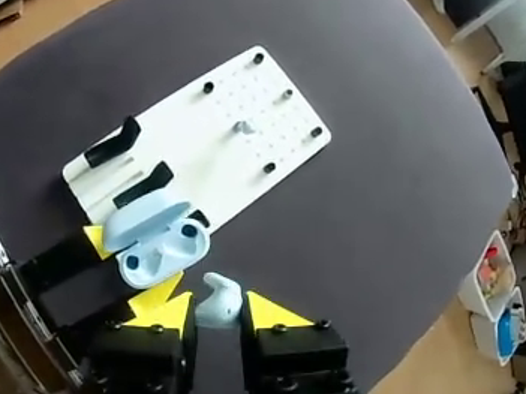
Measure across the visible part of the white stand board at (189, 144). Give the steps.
True size ≈ 15.8 cm
Opposite edges: (161, 102), (236, 214)
Size in pixels = √((236 - 161)² + (214 - 102)²) = 135 px
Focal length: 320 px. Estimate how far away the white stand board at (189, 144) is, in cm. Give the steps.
Distance from the camera = focal length × true size / size in pixels = 320 × 15.8 / 135 = 37.5 cm
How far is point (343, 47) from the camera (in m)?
0.43
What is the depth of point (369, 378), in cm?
36.0
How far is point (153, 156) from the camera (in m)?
0.35
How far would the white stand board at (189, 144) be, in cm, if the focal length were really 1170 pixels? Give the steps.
Distance from the camera = focal length × true size / size in pixels = 1170 × 15.8 / 135 = 136.9 cm
